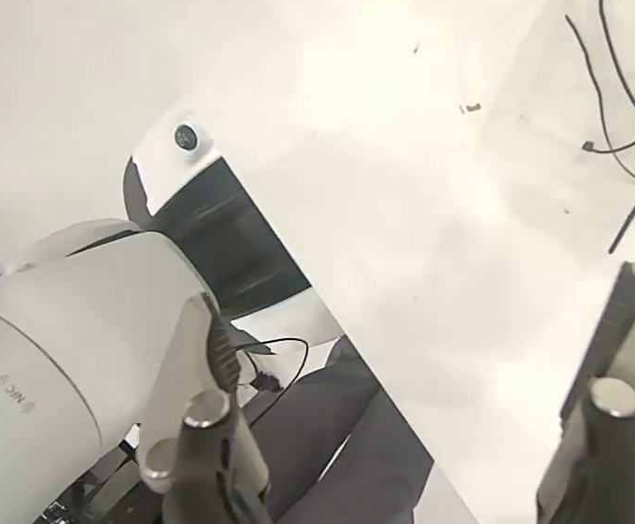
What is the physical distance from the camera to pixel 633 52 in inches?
6.93

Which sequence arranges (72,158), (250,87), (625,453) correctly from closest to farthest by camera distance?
(625,453) < (250,87) < (72,158)

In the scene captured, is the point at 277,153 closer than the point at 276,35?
No

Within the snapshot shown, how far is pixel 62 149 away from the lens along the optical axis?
6.544 ft

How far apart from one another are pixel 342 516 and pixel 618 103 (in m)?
0.709

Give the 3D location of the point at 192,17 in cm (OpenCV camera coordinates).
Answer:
(-8.2, -16.6, 32.2)

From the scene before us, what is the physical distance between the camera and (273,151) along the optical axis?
34.0cm

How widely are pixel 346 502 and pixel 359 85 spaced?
0.671 m

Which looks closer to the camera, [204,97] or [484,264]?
[484,264]

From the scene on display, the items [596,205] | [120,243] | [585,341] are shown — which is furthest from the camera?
[120,243]

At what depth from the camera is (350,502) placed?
715 mm

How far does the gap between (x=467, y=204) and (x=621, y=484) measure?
21.5 cm

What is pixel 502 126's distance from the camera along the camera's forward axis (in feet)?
0.742

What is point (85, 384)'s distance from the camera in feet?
1.507

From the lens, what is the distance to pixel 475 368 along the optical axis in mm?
320

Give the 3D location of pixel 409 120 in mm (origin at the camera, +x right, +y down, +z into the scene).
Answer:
(55, -82, 258)

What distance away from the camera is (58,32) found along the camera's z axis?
1606 mm

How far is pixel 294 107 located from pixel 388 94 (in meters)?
0.073

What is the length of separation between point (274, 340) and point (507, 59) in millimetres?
941

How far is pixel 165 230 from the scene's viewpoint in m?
1.100

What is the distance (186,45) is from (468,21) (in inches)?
8.32

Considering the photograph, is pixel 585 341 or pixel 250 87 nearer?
pixel 585 341

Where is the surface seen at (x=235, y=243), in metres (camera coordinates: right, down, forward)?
(-0.167, -0.040, 1.019)
